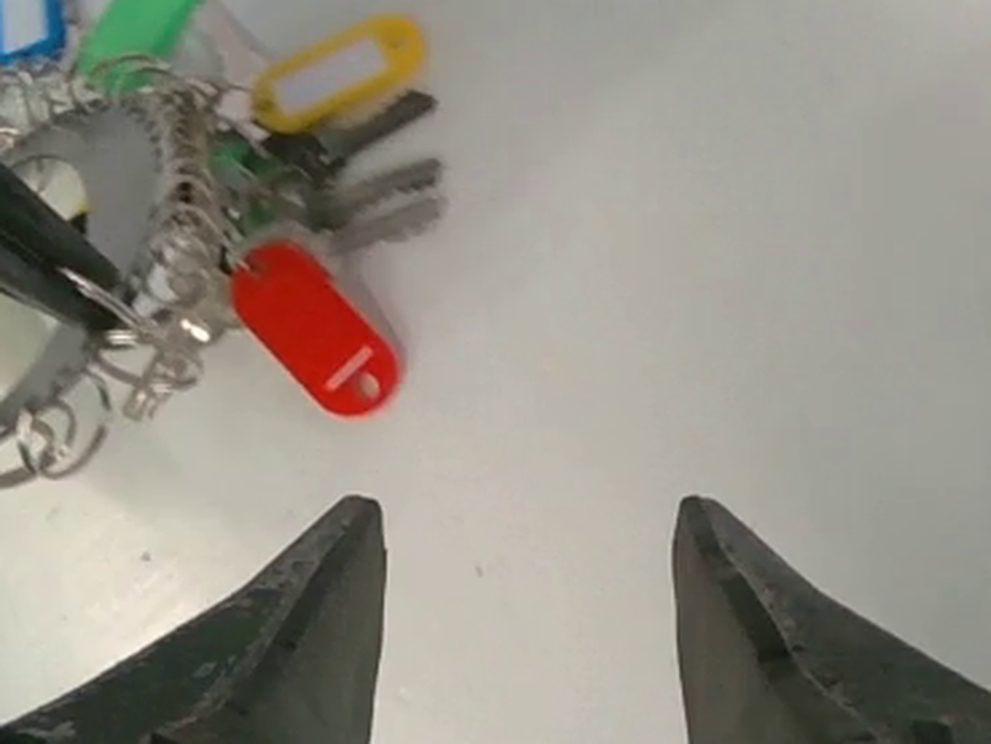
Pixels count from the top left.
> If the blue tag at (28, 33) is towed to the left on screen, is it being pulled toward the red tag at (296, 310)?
no
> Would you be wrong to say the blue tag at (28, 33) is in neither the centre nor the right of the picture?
no
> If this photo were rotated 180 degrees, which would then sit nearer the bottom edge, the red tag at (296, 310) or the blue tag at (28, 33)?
the blue tag
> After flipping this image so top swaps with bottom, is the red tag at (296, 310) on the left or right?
left
